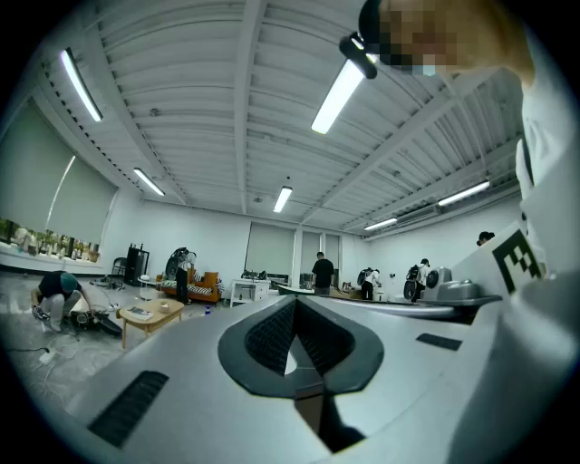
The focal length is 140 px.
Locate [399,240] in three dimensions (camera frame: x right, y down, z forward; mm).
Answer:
(3775, 348, 4136)

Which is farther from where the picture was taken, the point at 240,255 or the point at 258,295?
the point at 240,255

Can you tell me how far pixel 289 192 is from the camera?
8.321ft

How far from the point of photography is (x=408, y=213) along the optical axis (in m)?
3.374

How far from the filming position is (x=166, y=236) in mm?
3383

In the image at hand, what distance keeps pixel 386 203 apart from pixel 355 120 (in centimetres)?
258.3

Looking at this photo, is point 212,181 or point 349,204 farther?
point 349,204

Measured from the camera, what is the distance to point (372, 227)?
3953 mm

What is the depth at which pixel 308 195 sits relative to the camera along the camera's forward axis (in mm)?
3227

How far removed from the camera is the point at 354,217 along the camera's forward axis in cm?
428.8

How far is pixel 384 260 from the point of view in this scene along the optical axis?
15.029 feet

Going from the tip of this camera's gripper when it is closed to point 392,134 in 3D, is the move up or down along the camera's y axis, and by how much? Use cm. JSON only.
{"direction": "up", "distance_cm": 134.8}

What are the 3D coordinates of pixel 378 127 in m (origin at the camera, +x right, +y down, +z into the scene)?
(1.098, -1.328, 1.335)

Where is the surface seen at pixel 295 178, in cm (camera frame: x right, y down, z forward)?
(6.8, -105.0, 262.0)

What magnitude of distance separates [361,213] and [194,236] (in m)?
5.171

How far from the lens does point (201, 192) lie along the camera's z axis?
10.810 feet

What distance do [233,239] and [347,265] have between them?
414.3 cm

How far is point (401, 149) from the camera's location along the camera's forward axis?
1.564m

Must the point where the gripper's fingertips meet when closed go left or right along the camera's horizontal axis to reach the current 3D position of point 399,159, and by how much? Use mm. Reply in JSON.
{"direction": "right", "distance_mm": 1724}

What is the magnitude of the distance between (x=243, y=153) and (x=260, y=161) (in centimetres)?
43.1

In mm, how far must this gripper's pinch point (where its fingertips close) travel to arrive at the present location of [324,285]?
3441

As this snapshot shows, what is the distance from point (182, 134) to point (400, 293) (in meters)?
6.875

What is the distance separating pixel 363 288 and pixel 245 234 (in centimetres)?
429.1

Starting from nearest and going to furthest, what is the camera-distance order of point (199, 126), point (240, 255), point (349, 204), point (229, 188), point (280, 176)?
point (199, 126), point (280, 176), point (229, 188), point (349, 204), point (240, 255)

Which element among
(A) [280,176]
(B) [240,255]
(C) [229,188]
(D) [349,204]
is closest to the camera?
(A) [280,176]

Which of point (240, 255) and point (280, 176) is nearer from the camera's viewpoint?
point (280, 176)

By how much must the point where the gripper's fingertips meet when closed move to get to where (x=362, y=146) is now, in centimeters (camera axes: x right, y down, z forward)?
(101.0, -129.3, 158.7)
